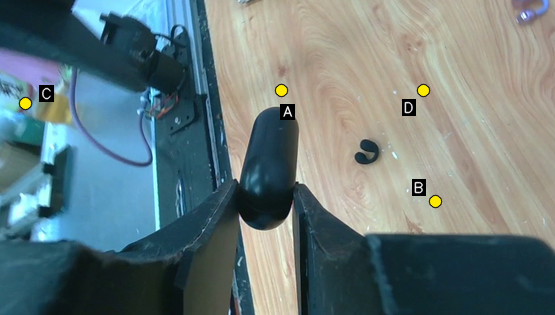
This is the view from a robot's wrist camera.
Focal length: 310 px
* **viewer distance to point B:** 11 inches
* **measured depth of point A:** 17 inches
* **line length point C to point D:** 32 inches
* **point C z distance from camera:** 28 inches
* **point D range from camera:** 13 inches
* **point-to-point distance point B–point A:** 9 inches
